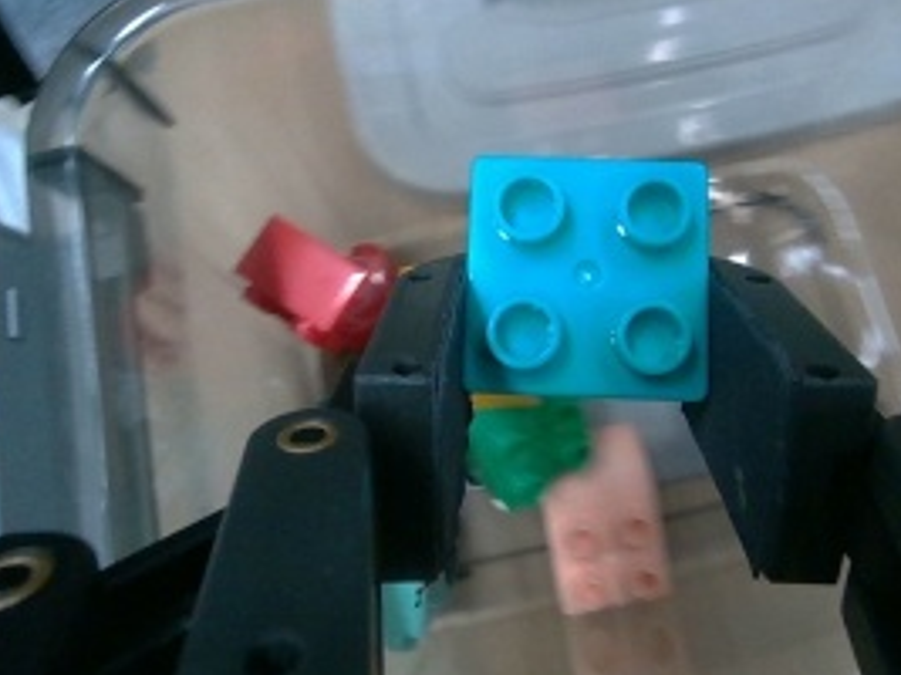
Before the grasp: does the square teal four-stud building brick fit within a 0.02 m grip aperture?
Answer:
no
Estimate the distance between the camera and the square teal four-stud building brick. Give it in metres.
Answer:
0.101 m
